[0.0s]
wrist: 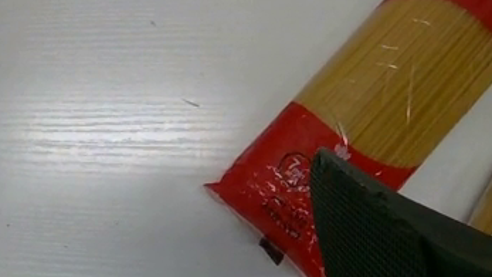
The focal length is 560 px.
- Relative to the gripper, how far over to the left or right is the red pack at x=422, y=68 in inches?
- right by 6.2 inches
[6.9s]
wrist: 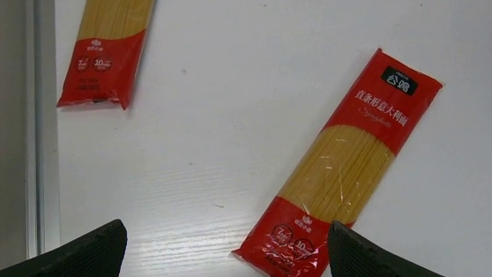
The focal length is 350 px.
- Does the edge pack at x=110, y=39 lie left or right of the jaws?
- left
